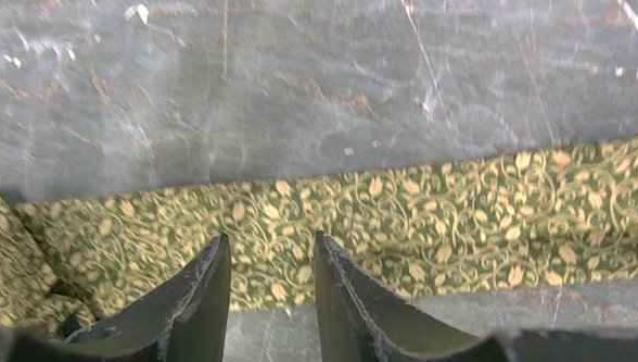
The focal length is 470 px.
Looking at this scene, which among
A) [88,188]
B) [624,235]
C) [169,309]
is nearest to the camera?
[169,309]

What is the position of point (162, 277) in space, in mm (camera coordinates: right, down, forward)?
(-72, 44, 209)

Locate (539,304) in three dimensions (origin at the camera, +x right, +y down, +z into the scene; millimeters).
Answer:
(89, 50, 198)

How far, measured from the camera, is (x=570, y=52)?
207mm

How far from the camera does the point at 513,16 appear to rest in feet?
0.689

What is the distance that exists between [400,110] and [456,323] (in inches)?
3.67

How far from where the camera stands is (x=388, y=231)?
204 mm

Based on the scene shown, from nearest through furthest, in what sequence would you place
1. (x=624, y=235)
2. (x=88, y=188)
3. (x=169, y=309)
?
1. (x=169, y=309)
2. (x=624, y=235)
3. (x=88, y=188)

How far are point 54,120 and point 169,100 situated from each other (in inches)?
2.43

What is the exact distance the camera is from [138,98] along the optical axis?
0.222 m

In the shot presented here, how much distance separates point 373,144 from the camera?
0.690ft

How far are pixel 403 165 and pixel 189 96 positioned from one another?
104 mm

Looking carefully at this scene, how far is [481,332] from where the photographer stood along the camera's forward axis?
0.651 ft

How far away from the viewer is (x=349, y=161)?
0.691 ft

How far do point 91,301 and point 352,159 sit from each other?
13.7 centimetres

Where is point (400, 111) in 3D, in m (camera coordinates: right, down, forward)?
(0.035, -0.030, 0.210)

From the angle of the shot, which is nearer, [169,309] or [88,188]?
[169,309]

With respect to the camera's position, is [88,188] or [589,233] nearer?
[589,233]

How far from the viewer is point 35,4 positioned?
23.2 cm

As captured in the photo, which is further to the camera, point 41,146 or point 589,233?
point 41,146

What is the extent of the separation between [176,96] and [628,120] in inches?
7.68

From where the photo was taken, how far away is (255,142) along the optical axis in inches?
8.44

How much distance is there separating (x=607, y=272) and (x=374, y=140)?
10.6 cm
